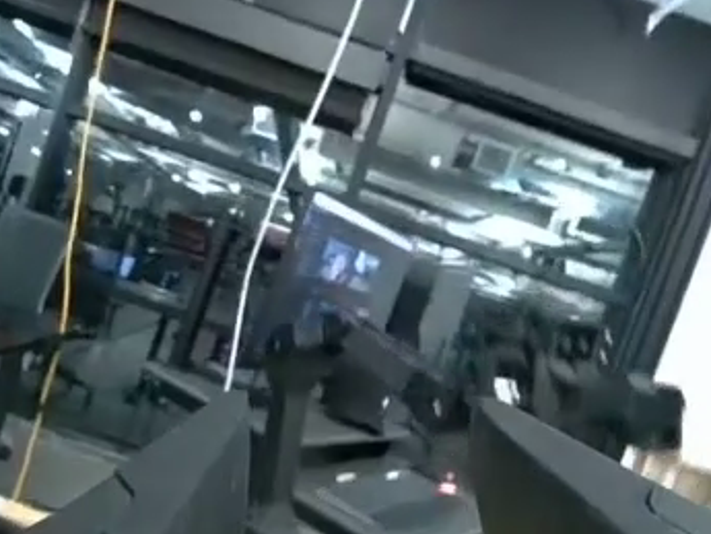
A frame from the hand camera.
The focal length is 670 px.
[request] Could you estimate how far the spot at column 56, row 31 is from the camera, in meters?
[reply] It's 2.970 m away.
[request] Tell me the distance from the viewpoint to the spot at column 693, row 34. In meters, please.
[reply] The spot at column 693, row 34 sits about 3.035 m away.
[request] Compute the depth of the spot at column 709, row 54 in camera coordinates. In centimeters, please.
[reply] The camera is 303.4 cm from the spot at column 709, row 54.
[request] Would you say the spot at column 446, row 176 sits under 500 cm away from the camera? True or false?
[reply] True
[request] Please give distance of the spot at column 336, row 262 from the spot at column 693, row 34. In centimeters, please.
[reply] Roughly 241.0 cm.
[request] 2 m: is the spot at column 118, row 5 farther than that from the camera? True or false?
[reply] True
